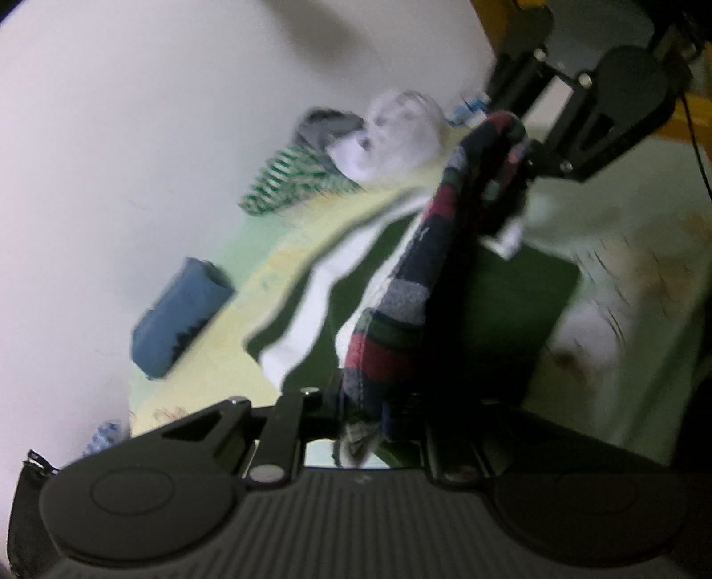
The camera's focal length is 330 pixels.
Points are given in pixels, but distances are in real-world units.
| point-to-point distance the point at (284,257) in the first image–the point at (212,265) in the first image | 7.4 in |
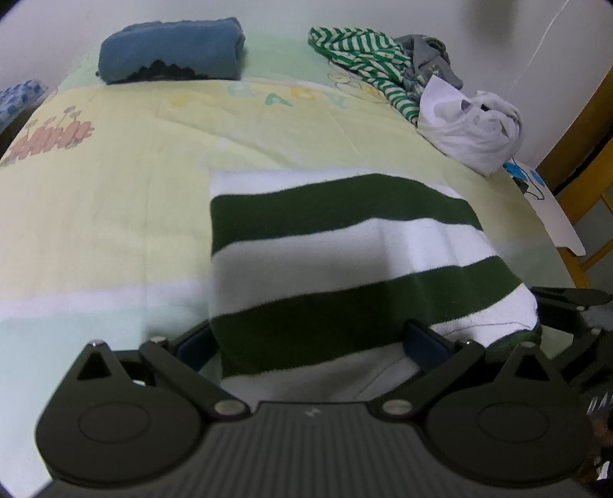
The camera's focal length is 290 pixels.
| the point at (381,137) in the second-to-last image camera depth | 17.0 in |
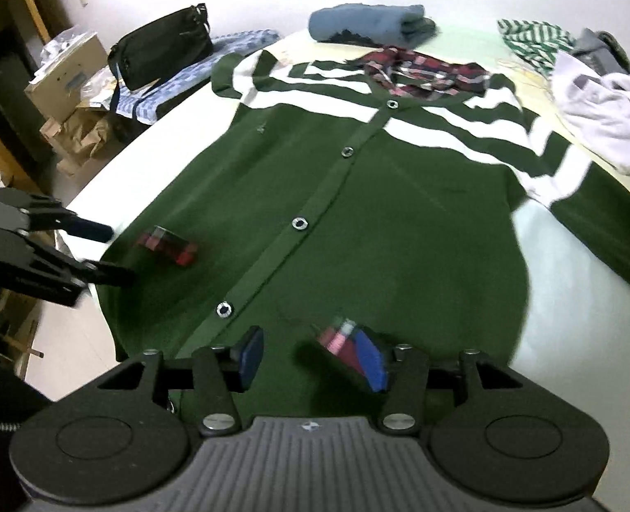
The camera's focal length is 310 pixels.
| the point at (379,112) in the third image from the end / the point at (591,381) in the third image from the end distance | 17.9 in |
